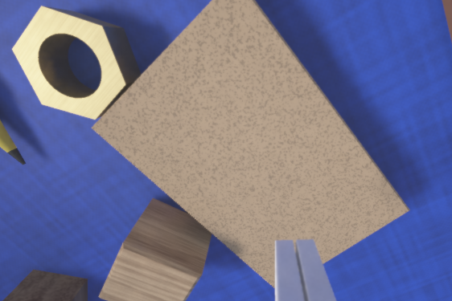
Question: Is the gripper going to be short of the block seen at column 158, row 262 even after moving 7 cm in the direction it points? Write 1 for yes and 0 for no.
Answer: 0

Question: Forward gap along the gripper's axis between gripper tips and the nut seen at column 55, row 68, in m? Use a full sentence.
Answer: Along where the gripper points, the separation between its tips and the nut seen at column 55, row 68 is 0.068 m.

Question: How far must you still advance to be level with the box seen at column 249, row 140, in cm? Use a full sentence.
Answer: Depth-wise, along the approach, the box seen at column 249, row 140 lies in front of the fingers by 5.7 cm.

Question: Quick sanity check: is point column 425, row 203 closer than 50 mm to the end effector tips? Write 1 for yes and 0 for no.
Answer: 0

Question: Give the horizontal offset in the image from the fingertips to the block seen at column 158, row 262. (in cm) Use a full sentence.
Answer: The left/right displacement of the block seen at column 158, row 262 relative to the tool tip is 5.6 cm left.

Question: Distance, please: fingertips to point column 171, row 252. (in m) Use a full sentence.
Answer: Right now, point column 171, row 252 is 0.075 m from the gripper tips.

